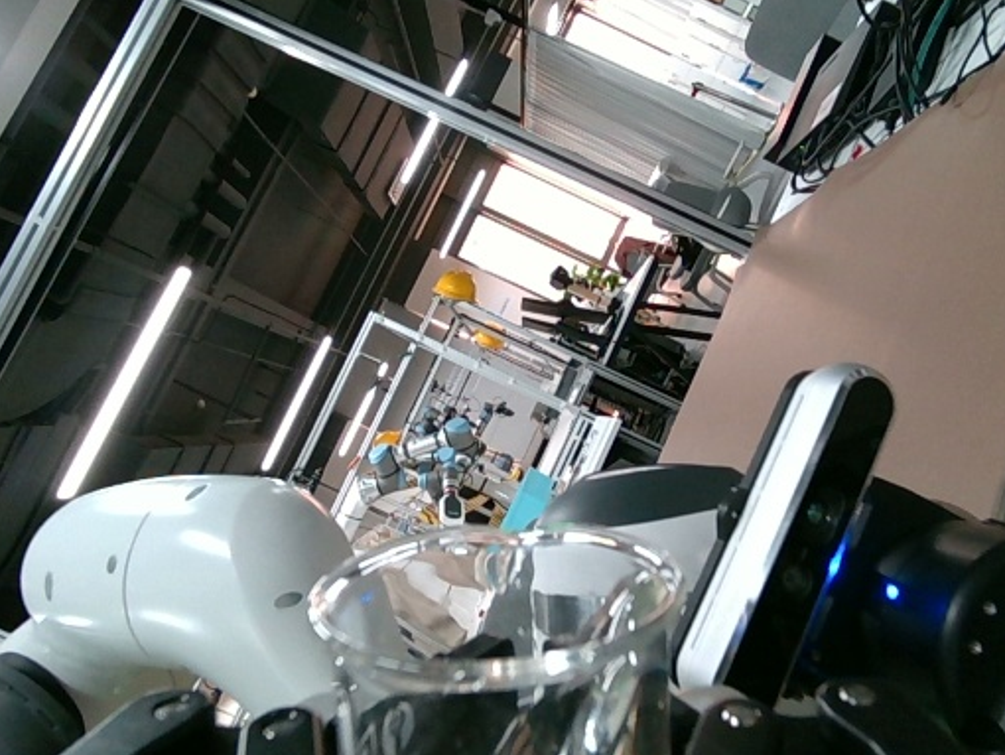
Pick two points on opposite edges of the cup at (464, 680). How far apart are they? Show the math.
Actual size ≈ 4.6 cm
Endpoints: (339, 680), (669, 680)
Size in pixels = 669 − 339 = 330 px
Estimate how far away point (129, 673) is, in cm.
45.2
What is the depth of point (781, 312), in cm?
101.5
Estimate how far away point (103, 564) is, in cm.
42.5
